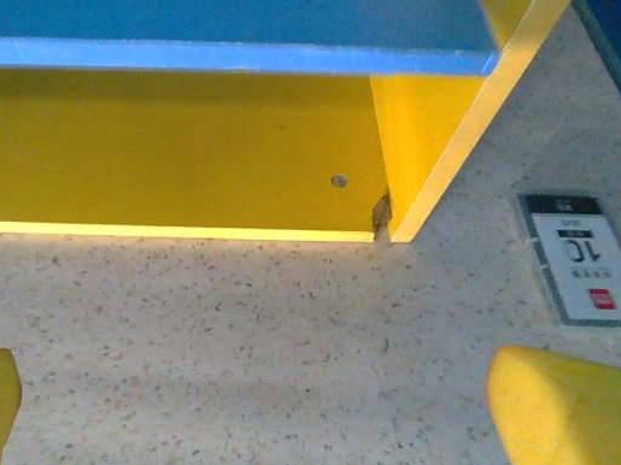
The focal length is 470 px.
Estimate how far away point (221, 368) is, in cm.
24.1
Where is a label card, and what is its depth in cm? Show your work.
Pixel: (579, 258)
Endpoints: (559, 195), (606, 324)
Size in pixels = √((606 - 559)² + (324 - 195)²) = 137 px
Actual size ≈ 8.1 cm
Distance from the camera = focal length × actual size / size in pixels = 470 × 8.1 / 137 = 27.8 cm
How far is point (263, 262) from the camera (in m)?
0.274
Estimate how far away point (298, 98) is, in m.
0.329
